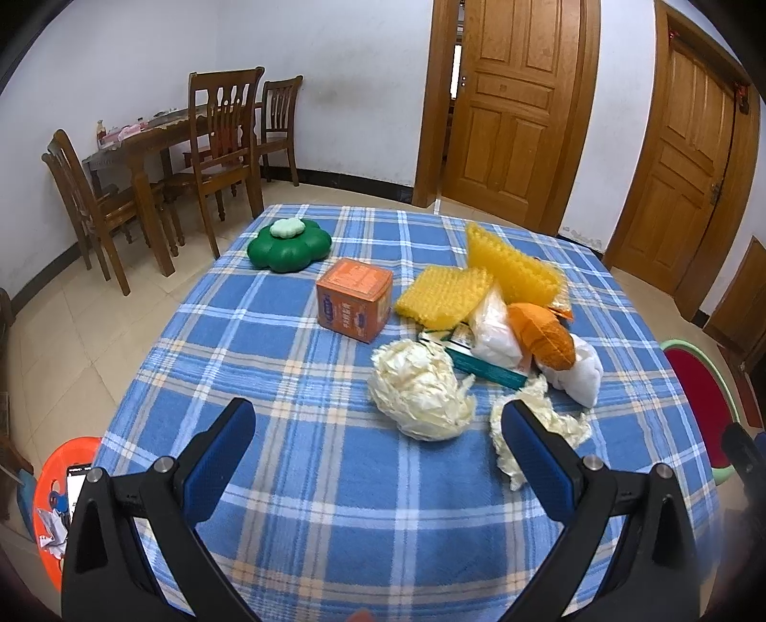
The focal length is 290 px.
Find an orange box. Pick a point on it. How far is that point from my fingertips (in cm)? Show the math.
Where the fingertips would meet: pixel (379, 392), depth ~ 13.1 cm
Orange box: pixel (354, 290), depth ~ 21.5 cm
Forward = object depth - fingertip depth = 21.5 - 13.1 = 8.4 cm
Right of the fingertips ~ -1.8 cm
Down from the fingertips ~ -5.3 cm
Distance = sqrt(forward**2 + right**2 + down**2) = sqrt(8.4**2 + (-1.8)**2 + (-5.3)**2) = 10.1 cm
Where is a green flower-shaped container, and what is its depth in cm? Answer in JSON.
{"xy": [267, 251], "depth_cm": 29.3}
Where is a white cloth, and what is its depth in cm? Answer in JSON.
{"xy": [580, 381], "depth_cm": 17.1}
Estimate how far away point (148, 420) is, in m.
0.160
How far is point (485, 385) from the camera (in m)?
0.211
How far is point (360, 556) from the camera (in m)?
0.119
